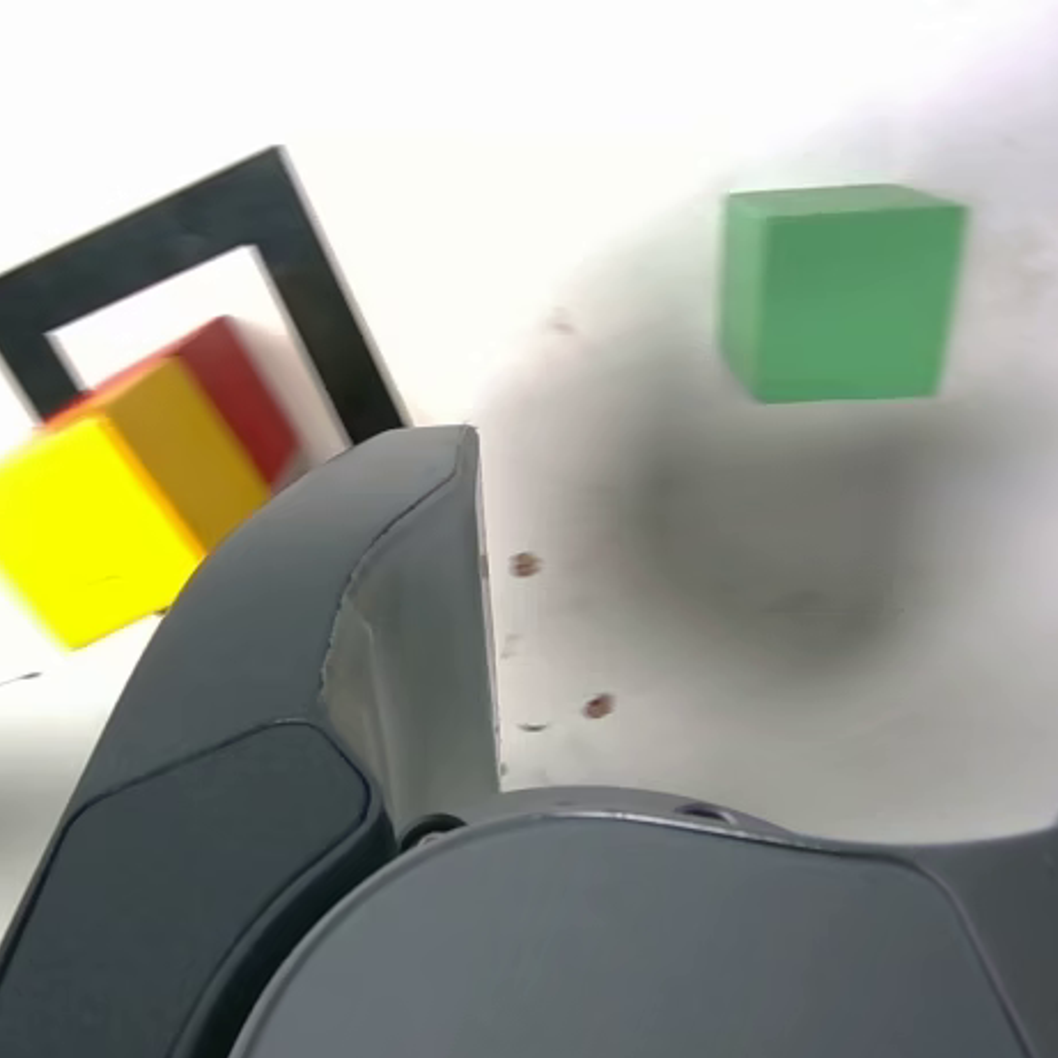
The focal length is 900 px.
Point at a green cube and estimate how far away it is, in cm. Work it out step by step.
Pixel: (836, 271)
Edges: (724, 293), (953, 293)
Span in pixels = 953 - 724 = 229 px
Real span ≈ 5.0 cm
Distance from the camera = focal length * real span / span in pixels = 900 * 5.0 / 229 = 19.7 cm
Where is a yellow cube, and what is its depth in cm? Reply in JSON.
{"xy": [97, 519], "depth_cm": 17.0}
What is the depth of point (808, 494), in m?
0.246
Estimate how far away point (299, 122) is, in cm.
21.2
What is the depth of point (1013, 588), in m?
0.255
